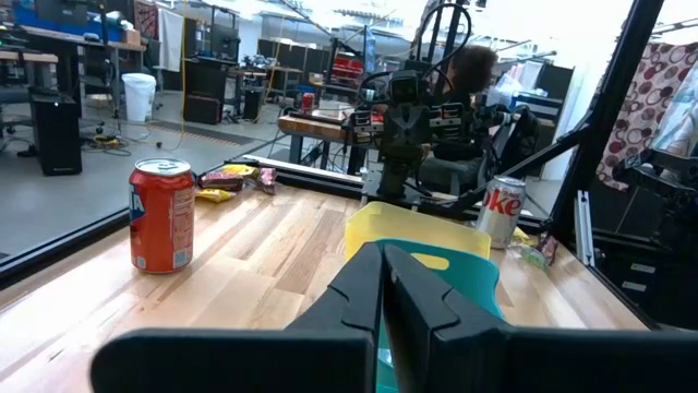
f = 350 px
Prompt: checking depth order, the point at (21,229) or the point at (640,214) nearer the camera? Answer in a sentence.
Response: The point at (21,229) is closer to the camera.

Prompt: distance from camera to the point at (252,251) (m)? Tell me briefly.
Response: Close to 0.49 m.

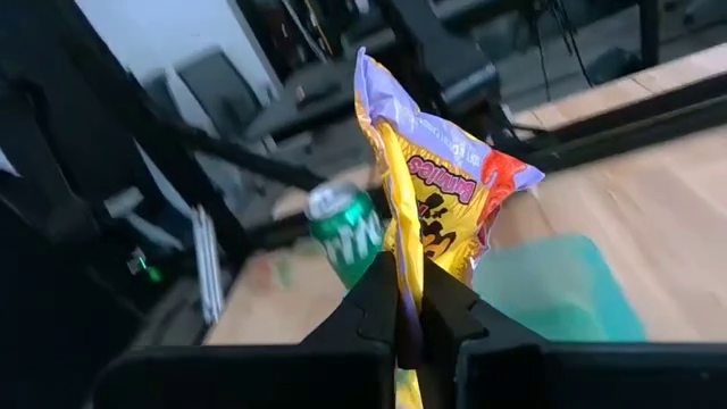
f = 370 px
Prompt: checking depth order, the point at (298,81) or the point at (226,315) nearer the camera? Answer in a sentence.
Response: The point at (226,315) is closer to the camera.

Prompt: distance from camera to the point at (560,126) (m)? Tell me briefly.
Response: Close to 0.48 m.

